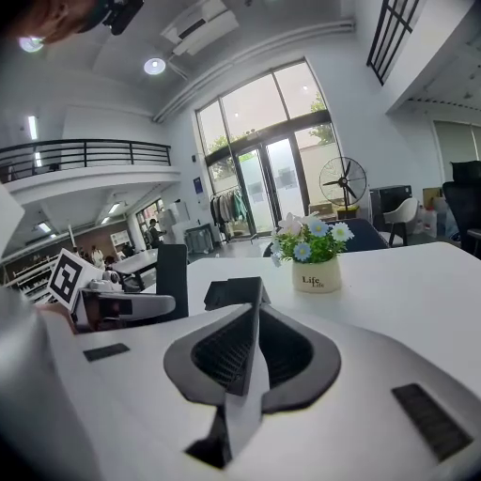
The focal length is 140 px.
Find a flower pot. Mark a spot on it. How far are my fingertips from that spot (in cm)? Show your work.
Where the fingertips would meet: pixel (248, 301), depth ≈ 10.7 cm
Flower pot: pixel (320, 278), depth ≈ 29.0 cm
Ahead = object depth − fingertip depth = 29.0 − 10.7 = 18.3 cm
Right of the fingertips ≈ 14.6 cm
Down from the fingertips ≈ 4.3 cm
Straight-line distance = √(ahead² + right² + down²) = √(18.3² + 14.6² + 4.3²) = 23.8 cm
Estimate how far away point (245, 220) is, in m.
3.934
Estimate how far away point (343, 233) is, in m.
0.246
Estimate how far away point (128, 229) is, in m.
5.152
